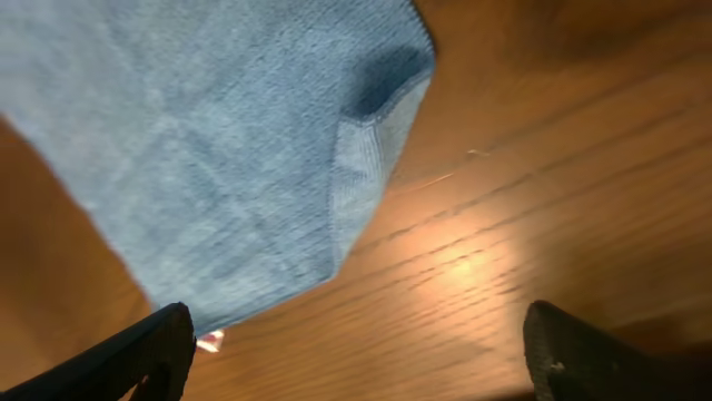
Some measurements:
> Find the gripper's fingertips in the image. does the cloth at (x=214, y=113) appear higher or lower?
higher
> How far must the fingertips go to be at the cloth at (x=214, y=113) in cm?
17.4 cm
